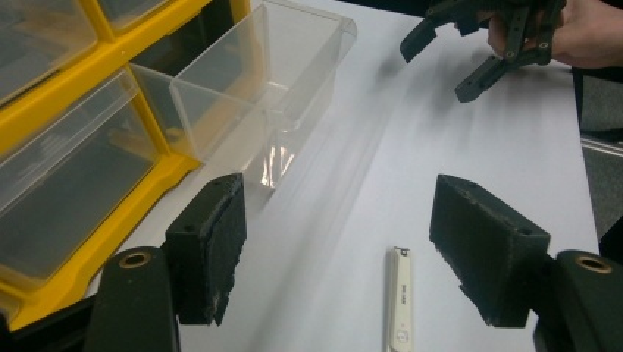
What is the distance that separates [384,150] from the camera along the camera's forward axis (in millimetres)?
294

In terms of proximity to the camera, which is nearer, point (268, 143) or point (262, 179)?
point (268, 143)

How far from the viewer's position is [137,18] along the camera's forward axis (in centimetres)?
18.9

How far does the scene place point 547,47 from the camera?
0.806 feet

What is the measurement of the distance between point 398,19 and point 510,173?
0.890 ft

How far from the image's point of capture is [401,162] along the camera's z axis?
28.5 centimetres

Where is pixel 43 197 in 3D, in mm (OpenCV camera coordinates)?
(-150, 12, 177)

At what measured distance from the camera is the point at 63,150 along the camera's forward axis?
163 mm

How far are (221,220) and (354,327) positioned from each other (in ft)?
0.524

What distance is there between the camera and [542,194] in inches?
10.51

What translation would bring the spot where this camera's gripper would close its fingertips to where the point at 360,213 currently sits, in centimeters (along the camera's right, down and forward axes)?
(2.9, 2.2, 13.9)

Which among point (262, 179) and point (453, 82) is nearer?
point (262, 179)

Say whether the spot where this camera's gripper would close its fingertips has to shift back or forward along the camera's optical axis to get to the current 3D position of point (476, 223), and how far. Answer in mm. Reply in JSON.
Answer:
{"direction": "back", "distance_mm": 34}

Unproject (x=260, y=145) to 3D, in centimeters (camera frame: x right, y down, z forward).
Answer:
(-3.3, -2.0, 20.8)

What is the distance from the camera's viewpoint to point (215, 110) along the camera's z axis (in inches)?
7.60

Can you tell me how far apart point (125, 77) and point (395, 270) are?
0.689 feet

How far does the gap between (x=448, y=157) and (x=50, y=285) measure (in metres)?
0.311

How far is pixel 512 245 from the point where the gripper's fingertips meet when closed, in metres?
0.057

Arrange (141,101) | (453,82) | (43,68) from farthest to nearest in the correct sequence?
(453,82) > (141,101) > (43,68)

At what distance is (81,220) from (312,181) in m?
0.165

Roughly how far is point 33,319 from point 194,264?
0.606 ft

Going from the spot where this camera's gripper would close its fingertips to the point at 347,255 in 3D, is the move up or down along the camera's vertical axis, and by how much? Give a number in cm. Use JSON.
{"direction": "down", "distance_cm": 5.1}

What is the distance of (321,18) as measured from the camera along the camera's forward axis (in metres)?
0.254

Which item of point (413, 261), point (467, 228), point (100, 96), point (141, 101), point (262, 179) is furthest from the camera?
point (262, 179)

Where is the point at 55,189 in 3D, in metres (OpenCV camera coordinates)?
(-0.148, 0.008, 0.182)

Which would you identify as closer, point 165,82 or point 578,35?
point 165,82

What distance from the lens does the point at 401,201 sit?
26.0cm
